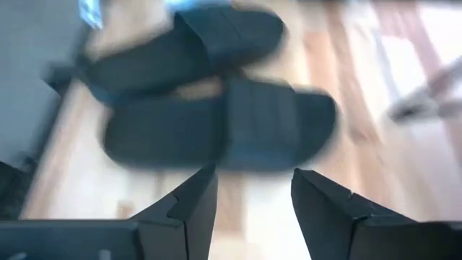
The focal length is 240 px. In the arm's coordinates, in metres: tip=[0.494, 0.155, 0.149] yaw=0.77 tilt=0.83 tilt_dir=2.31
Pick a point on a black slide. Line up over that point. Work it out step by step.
Black slide: pixel (257, 129)
Spot straight below the gripper: (237, 216)
Offset right in the picture ≈ 0.017 m
Offset up in the picture ≈ 0.072 m
Picture right, in the arm's axes = (cos(yaw), sin(yaw)) = (cos(0.77), sin(0.77)) = (0.718, 0.696)
Picture up, in the arm's axes = (-sin(yaw), cos(yaw)) = (-0.696, 0.718)
Move = offset right × picture right + offset up × picture up = 0.017 × (0.718, 0.696) + 0.072 × (-0.696, 0.718) = (-0.038, 0.064) m
New position = tip + move = (0.494, 0.155) + (-0.038, 0.064) = (0.456, 0.219) m
Length of the move = √((-0.038)² + 0.064²) = 0.074 m
Lined up already (within 0.02 m)? 0.074 ≥ 0.02, so no
